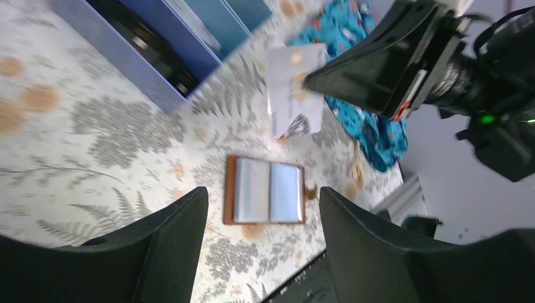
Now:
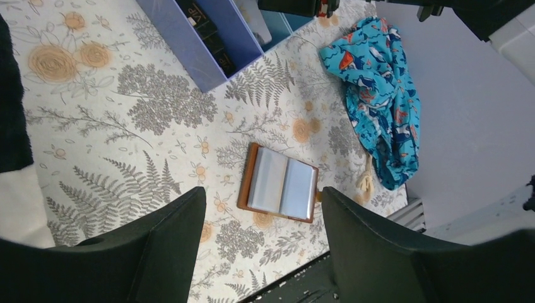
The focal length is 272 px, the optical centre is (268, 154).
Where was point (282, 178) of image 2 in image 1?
[266, 185]
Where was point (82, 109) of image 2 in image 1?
[37, 158]
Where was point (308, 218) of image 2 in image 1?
[300, 218]
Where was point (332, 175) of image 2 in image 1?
[320, 170]
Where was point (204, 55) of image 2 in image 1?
[157, 78]
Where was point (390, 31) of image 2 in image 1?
[360, 8]
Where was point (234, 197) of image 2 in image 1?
[218, 214]
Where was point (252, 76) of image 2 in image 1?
[217, 85]
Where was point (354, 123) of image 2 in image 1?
[336, 111]
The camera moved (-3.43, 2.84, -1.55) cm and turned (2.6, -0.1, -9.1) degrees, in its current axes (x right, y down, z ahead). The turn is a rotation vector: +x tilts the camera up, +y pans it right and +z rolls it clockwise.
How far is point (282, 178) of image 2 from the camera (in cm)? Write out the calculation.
Same point in image 1: (266, 185)
Lens distortion: small
Corrected for the turn = (266, 185) rotated by (-2.6, 0.1, 9.1) degrees = (261, 197)
Shift in x = 261 - 282 = -21 px
Pixels from centre = 261 - 268 = -7 px
Depth = (focal length * move right - pixels from centre * move ahead) / shift = (272 * (-3.43) - (-7) * (-1.55)) / (-21) = (-932.96 - 10.85) / (-21) = -943.81 / (-21) = 44.9 cm
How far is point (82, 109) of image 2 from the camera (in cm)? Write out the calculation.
Same point in image 1: (37, 158)
Lens distortion: small
Corrected for the turn = (37, 158) rotated by (-2.6, 0.1, 9.1) degrees = (39, 134)
Shift in x = 39 - 82 = -43 px
Pixels from centre = 39 - 268 = -229 px
Depth = (focal length * move right - pixels from centre * move ahead) / shift = (272 * (-3.43) - (-229) * (-1.55)) / (-43) = (-932.96 - 354.95) / (-43) = -1287.91 / (-43) = 30.0 cm
